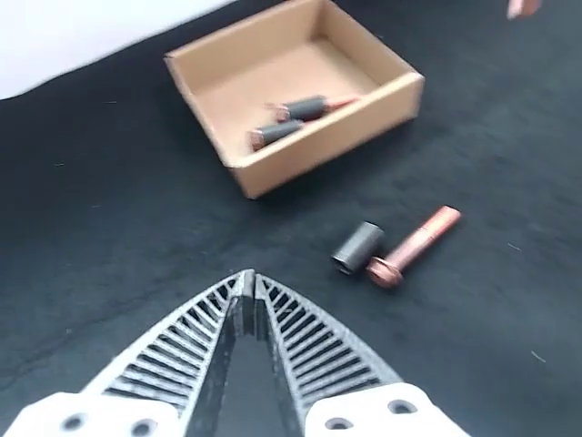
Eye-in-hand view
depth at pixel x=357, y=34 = 36 cm
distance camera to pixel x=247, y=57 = 38 cm
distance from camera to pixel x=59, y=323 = 26 cm
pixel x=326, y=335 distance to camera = 9 cm
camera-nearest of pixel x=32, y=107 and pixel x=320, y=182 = pixel x=320, y=182
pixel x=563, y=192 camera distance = 29 cm
